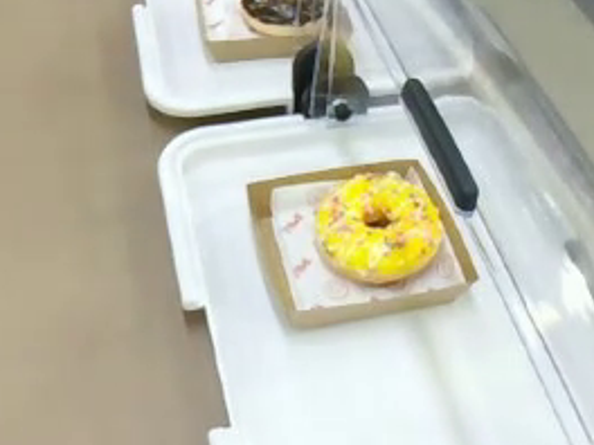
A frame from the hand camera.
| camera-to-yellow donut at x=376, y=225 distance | 61 cm |
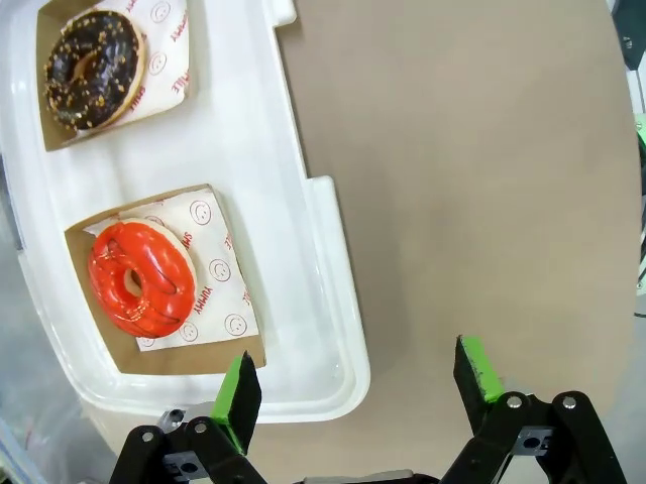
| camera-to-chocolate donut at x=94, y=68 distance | 20 cm |
